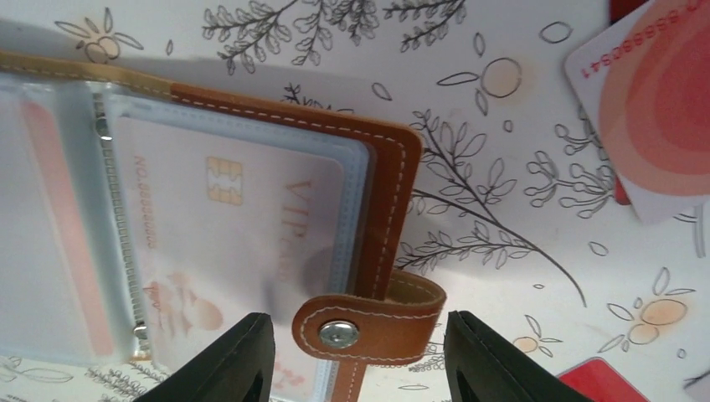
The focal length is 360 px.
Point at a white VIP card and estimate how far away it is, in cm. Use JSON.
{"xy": [233, 200], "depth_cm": 8.5}
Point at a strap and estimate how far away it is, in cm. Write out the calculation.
Position in the image: (393, 322)
Edges: (295, 317), (437, 317)
Span in the image = 437 - 295 = 142 px
True span ~ 3.4 cm
Depth = focal length * true span / span in the image = 360 * 3.4 / 142 = 8.6 cm
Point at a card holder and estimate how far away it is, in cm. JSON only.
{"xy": [178, 161], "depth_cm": 8.3}
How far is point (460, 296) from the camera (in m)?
0.113
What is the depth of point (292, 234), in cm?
8.7
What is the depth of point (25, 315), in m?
0.109
